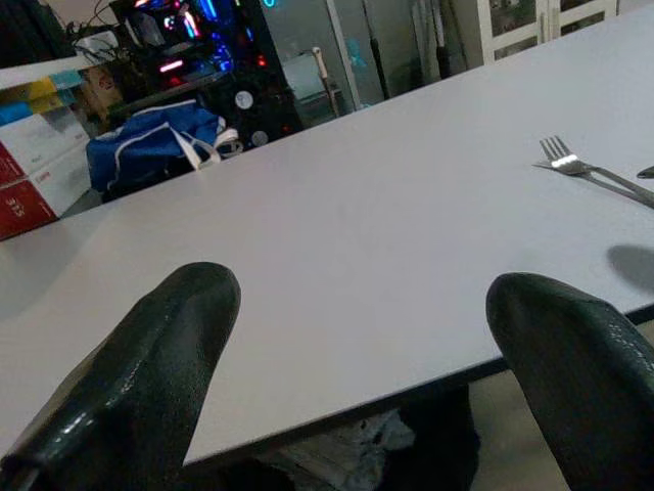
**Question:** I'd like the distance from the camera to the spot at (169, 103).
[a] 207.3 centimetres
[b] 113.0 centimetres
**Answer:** [b]

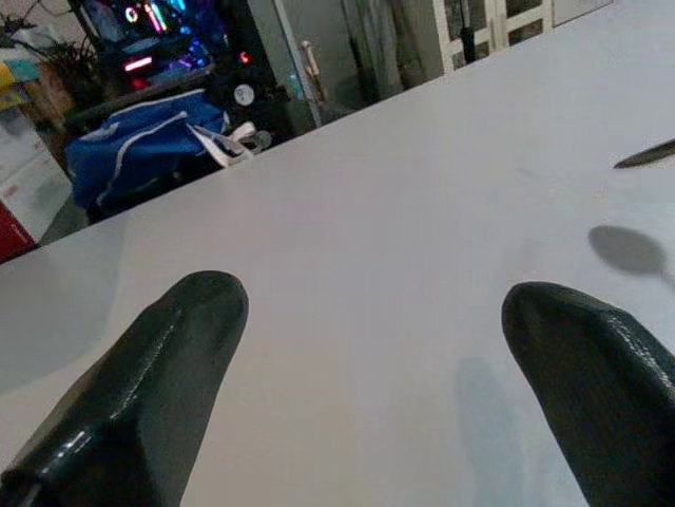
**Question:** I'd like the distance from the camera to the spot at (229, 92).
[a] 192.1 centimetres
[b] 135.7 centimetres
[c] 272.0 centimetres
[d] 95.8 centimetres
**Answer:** [d]

